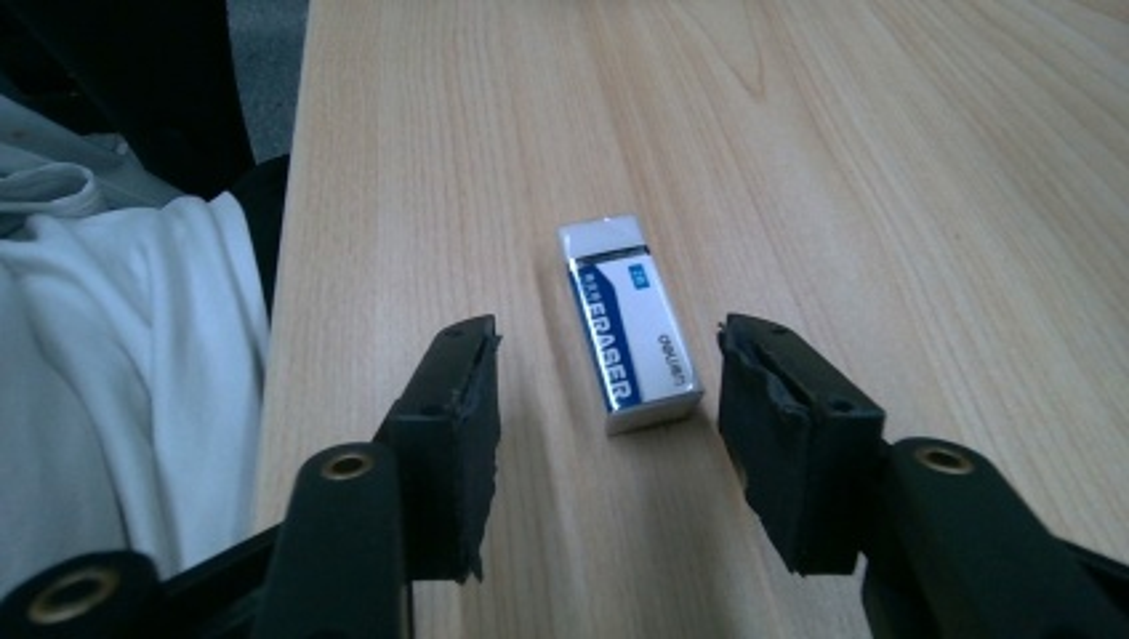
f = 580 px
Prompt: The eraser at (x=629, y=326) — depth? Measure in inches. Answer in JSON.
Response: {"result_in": 4.2}

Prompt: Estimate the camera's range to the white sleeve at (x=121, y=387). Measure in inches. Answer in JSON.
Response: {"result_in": 6.5}

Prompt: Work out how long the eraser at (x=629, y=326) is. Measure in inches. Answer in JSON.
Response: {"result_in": 1.7}

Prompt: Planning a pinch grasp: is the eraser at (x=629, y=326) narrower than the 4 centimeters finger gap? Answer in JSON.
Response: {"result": true}

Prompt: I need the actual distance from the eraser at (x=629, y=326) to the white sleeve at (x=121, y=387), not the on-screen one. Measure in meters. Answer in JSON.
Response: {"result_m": 0.153}

